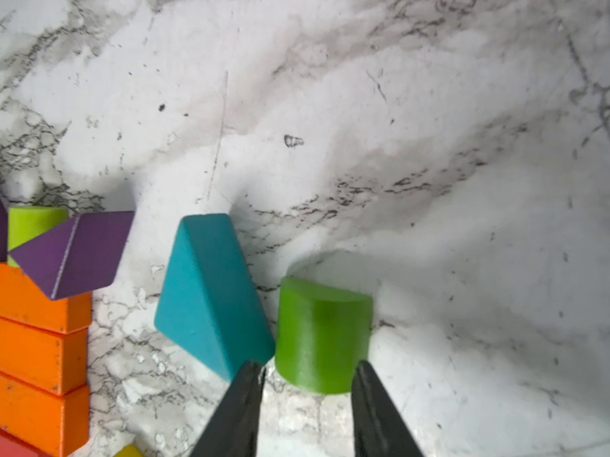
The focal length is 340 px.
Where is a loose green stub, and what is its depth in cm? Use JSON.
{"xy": [321, 333], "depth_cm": 11.5}
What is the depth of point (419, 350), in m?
0.118
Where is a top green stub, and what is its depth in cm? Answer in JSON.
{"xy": [33, 224], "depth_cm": 18.5}
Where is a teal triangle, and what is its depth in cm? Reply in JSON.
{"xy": [209, 291], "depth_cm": 12.0}
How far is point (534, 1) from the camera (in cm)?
10.5
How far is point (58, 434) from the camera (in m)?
0.171
